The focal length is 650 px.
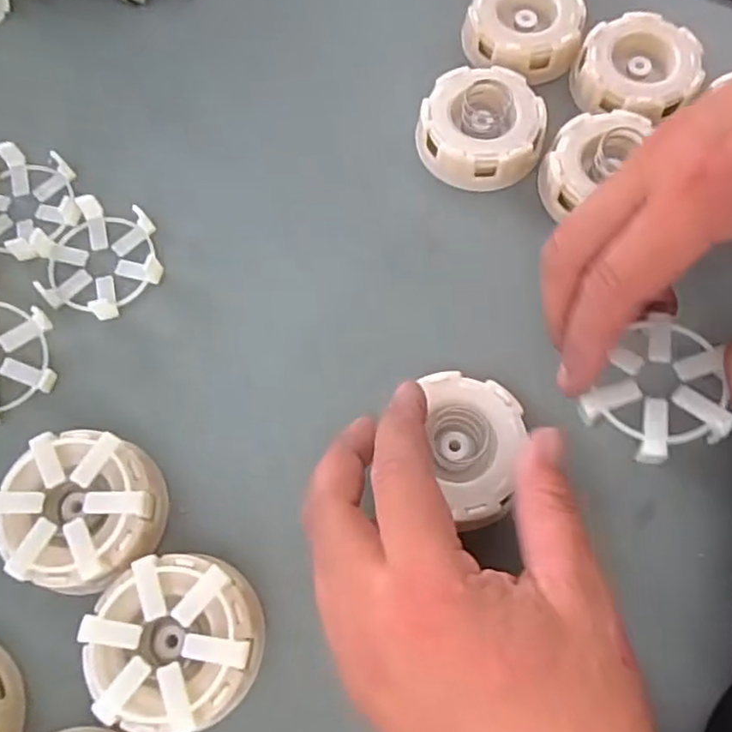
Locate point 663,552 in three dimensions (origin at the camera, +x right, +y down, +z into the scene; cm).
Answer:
(12.2, 7.6, 26.8)

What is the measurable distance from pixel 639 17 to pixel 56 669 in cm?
40.5

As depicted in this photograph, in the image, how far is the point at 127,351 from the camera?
0.977 feet

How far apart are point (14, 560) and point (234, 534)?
0.082 meters

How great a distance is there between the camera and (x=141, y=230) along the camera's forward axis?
0.319m

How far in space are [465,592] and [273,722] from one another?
11.5 cm

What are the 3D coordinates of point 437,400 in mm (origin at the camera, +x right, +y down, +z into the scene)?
(30, 14, 270)

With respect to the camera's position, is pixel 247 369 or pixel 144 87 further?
pixel 144 87

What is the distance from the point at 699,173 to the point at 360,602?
0.567ft

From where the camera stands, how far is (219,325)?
304 mm

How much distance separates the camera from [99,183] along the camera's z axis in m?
0.330

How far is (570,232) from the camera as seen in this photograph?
24.8cm

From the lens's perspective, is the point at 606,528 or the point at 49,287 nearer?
the point at 606,528

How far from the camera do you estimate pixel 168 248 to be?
317 mm

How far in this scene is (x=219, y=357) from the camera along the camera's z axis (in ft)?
0.987

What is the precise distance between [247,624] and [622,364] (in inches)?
6.97

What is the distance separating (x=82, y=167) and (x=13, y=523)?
182mm

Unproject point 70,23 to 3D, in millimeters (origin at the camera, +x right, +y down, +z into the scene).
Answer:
(-167, -194, 369)

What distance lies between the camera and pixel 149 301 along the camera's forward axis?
307 mm

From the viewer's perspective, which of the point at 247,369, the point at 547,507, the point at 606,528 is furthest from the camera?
the point at 247,369

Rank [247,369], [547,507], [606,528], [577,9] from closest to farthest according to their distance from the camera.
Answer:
[547,507] < [606,528] < [247,369] < [577,9]

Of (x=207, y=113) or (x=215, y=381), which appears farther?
(x=207, y=113)

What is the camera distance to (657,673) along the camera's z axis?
0.813ft
